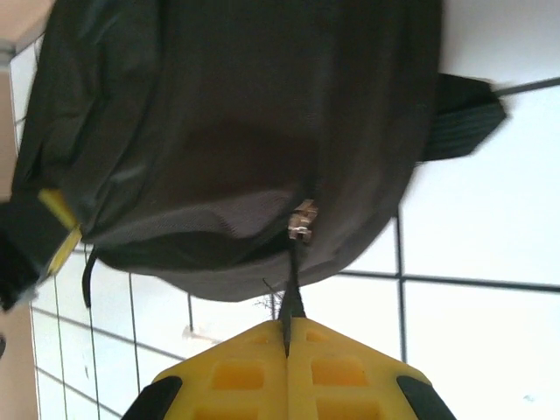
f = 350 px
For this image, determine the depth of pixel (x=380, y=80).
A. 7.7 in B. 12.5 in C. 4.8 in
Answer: A
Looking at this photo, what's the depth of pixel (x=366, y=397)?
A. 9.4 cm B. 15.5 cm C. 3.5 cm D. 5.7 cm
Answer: D
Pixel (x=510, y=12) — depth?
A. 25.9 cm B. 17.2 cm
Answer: B
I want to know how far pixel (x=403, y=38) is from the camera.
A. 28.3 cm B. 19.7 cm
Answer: B
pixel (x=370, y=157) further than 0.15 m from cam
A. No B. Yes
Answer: B
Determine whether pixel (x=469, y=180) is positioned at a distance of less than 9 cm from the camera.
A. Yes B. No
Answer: B
